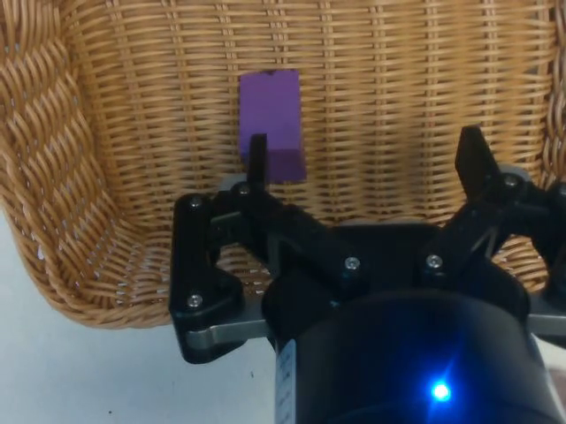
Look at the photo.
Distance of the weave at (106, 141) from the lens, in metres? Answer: It's about 0.292 metres away.
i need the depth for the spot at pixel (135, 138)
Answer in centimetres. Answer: The depth is 29.4 centimetres.
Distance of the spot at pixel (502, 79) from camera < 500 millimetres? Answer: Yes.
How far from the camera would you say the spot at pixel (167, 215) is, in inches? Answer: The camera is 12.3 inches from the spot at pixel (167, 215).
